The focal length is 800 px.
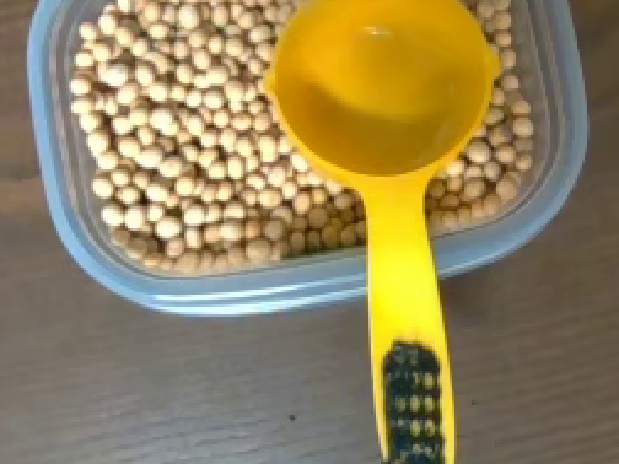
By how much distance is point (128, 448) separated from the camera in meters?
0.305

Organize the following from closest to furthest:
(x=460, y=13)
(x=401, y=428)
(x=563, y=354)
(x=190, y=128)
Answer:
1. (x=401, y=428)
2. (x=460, y=13)
3. (x=190, y=128)
4. (x=563, y=354)

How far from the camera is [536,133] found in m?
0.240

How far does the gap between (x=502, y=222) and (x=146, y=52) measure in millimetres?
123

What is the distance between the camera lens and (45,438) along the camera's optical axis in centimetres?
30.6

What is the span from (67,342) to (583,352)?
0.197 m

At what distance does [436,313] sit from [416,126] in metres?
0.059

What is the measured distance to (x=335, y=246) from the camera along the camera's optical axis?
0.256m

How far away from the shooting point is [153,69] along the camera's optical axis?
253 mm

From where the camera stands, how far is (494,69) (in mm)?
235

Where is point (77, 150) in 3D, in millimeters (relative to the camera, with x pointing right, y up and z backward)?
(-70, 24, -242)

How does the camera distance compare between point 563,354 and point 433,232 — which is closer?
point 433,232

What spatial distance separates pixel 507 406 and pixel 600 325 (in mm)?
47

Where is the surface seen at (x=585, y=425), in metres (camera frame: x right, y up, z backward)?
(0.104, -0.073, -0.296)

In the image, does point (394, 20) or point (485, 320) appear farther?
point (485, 320)

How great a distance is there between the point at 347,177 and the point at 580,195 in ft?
0.387

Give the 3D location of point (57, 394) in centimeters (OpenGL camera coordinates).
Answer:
(-9.6, -6.2, -30.7)

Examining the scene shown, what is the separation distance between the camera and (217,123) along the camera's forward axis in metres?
0.261

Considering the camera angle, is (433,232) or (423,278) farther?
(433,232)

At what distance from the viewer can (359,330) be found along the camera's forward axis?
0.993 ft

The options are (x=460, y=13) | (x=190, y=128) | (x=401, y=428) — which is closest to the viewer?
(x=401, y=428)

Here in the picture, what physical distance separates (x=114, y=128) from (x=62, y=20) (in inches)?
1.38

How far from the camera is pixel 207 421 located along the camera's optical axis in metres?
0.304
